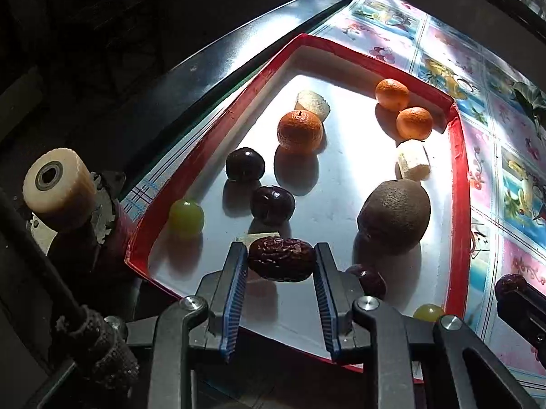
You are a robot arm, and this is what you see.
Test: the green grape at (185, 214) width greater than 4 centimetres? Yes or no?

No

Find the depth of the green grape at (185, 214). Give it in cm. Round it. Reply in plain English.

Around 16 centimetres.

